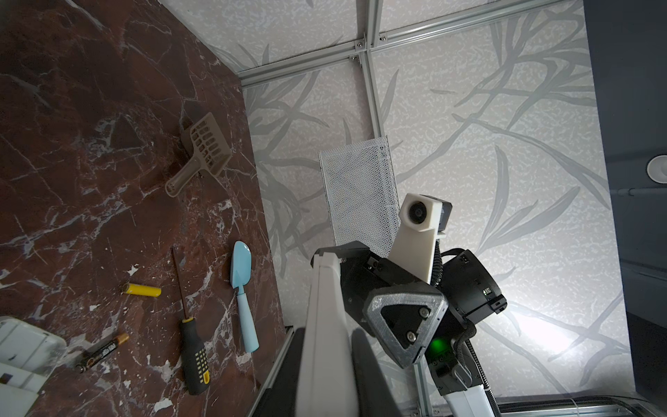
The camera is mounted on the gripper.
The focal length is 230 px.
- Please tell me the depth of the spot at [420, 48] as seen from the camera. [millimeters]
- 667 millimeters
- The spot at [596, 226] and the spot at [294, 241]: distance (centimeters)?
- 84.3 centimeters
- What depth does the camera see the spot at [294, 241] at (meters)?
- 0.732 meters
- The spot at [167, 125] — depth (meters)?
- 0.368 meters
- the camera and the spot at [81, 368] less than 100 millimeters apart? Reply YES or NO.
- NO
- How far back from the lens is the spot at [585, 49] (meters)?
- 0.619 meters
